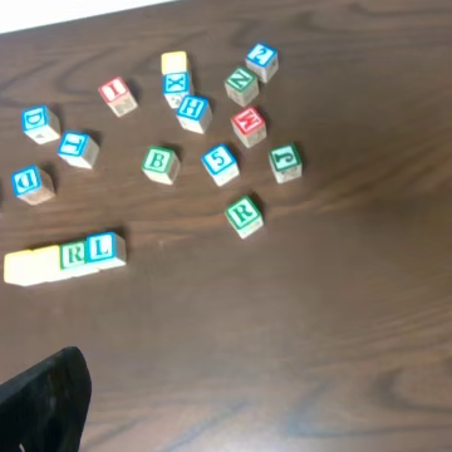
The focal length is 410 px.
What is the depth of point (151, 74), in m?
0.532
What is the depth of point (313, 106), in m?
0.507
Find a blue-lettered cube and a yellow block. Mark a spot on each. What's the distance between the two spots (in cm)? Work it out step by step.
Blue-lettered cube: pixel (193, 113), depth ≈ 47.6 cm
Yellow block: pixel (20, 274), depth ≈ 42.7 cm
Difference across the image ≈ 25.1 cm
Depth difference = 47.6 − 42.7 = 4.9 cm
Total distance = √(difference across the image² + depth difference²) = √(25.1² + 4.9²) = 25.6 cm
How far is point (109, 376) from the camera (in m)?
0.421
